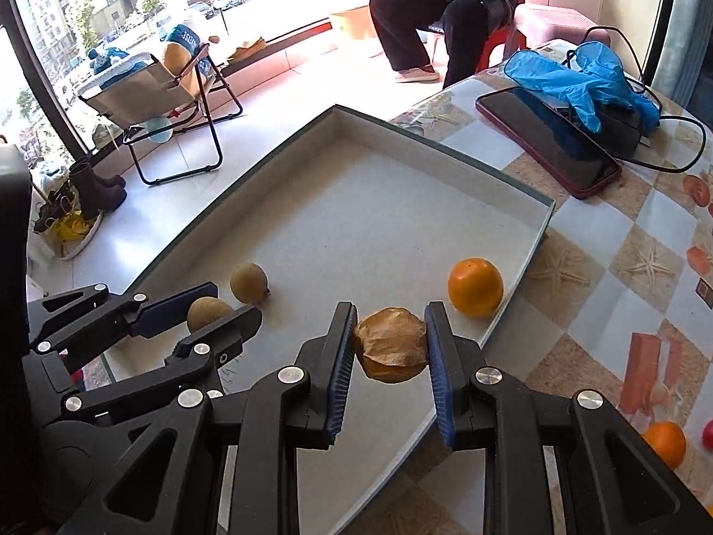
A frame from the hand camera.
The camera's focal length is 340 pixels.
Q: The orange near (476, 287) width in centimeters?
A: About 3.4 cm, judging by the image.
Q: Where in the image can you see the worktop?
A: (659, 268)
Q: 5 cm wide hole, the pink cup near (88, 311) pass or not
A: This image doesn't seem to have a pink cup in it.
